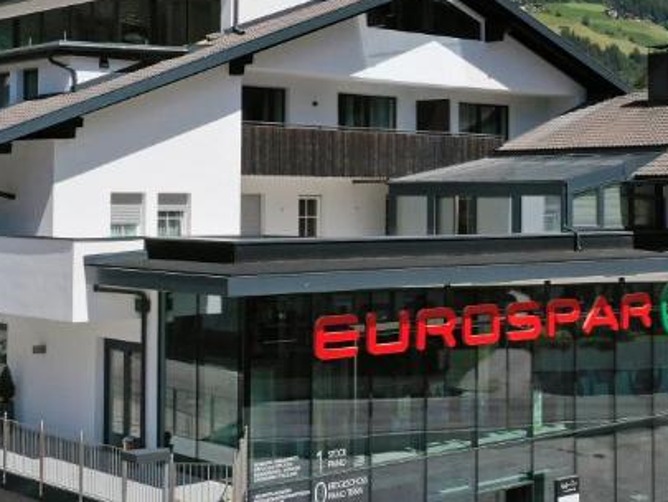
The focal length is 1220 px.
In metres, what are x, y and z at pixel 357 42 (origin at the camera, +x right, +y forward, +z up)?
(0.60, 31.27, 5.39)

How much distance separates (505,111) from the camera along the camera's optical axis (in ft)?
119

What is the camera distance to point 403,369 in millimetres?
23473

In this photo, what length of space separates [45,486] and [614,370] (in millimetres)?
12440

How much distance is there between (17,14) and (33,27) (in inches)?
39.9

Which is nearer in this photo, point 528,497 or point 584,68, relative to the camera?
point 528,497

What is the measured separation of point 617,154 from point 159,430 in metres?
14.0

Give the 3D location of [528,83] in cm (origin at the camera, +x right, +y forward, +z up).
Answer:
(569, 3541, 489)

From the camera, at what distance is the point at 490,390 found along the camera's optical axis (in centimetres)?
2495

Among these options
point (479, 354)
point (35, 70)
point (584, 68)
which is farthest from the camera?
point (584, 68)

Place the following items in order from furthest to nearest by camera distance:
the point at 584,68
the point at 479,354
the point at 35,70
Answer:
the point at 584,68 > the point at 35,70 > the point at 479,354

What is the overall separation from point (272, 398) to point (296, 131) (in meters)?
9.90

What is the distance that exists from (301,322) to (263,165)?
8.15m

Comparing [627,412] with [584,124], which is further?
[584,124]

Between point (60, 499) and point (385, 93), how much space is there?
14423 mm

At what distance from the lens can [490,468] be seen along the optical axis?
25021mm

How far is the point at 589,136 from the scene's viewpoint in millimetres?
32685

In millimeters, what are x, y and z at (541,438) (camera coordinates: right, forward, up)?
(4350, 26015, -3887)

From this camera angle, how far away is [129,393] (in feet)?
82.7

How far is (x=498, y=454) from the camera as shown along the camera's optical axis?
25204 mm

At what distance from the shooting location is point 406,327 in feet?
75.8

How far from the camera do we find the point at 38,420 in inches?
1094
